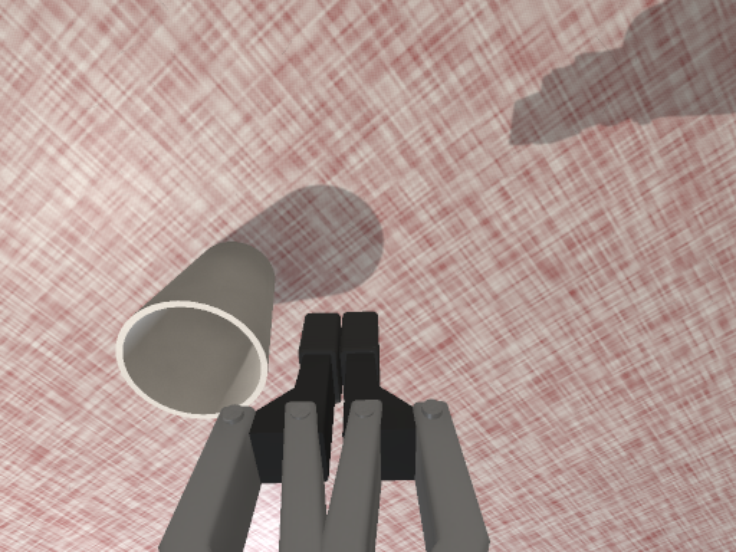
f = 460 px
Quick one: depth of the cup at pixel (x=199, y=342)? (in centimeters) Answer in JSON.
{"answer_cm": 26}
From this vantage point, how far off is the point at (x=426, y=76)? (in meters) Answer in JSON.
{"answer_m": 0.23}
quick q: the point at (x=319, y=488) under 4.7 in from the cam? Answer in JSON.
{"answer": true}
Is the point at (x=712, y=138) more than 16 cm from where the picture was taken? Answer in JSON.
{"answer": true}
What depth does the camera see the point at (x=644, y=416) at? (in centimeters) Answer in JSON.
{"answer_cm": 34}
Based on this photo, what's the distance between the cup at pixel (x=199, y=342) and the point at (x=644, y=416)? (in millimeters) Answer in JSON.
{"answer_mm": 321}
